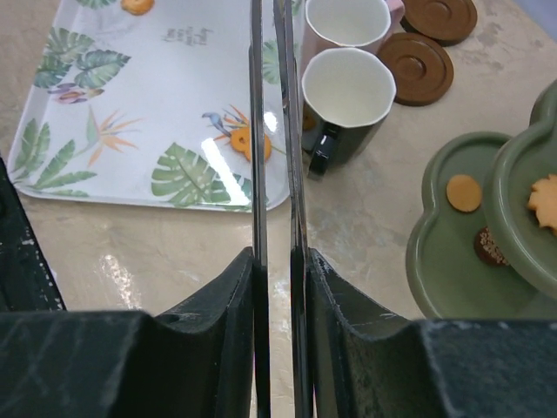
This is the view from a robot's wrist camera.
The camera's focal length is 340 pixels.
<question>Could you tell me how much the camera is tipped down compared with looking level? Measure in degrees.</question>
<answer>71</answer>
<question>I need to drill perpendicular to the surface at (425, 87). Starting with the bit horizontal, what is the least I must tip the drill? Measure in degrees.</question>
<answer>85</answer>
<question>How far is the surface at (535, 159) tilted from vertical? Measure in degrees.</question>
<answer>89</answer>
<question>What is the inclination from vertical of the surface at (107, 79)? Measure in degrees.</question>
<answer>89</answer>
